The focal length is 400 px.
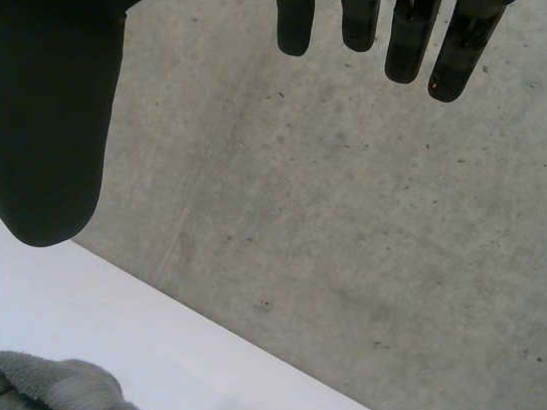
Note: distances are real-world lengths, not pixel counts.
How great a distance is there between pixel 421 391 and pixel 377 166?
386 mm

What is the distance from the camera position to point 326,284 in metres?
0.694

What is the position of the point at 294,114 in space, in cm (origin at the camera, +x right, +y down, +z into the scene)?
(3.6, -16.0, 69.0)

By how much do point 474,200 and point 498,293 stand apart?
15.6cm

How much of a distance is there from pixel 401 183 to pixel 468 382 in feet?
1.134

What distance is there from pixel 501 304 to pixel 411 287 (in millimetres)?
142

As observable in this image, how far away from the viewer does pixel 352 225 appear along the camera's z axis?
0.680 metres

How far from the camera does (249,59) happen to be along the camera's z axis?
701 millimetres

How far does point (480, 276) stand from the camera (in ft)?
2.105

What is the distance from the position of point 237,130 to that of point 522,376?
0.626 metres

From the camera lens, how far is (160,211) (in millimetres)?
753

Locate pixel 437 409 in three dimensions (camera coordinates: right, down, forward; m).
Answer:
(0.275, 0.342, 0.666)

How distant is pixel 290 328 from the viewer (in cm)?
71.2

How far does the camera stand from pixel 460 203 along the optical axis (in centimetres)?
64.2

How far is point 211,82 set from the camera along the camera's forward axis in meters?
0.718

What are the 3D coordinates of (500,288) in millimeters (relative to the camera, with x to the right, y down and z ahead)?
(367, 136, 636)

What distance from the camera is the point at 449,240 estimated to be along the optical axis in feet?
2.127

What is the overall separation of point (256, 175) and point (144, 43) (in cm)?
33.5
